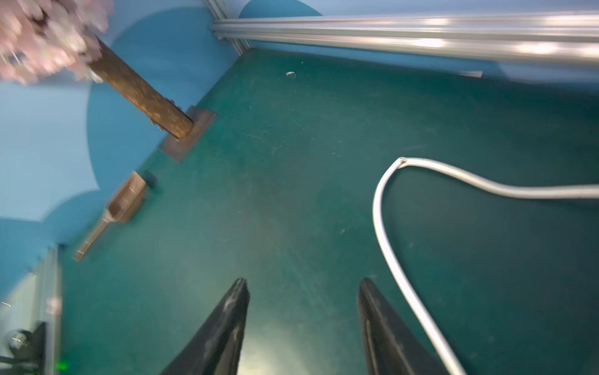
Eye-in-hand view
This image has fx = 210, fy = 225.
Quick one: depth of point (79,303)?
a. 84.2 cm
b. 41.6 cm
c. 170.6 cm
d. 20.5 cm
b
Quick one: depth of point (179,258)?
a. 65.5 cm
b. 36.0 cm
b
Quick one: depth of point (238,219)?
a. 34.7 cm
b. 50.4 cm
a
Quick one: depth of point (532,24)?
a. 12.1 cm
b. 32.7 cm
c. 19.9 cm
c
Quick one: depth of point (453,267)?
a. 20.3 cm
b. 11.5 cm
a
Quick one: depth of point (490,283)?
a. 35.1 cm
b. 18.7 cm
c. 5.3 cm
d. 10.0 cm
b
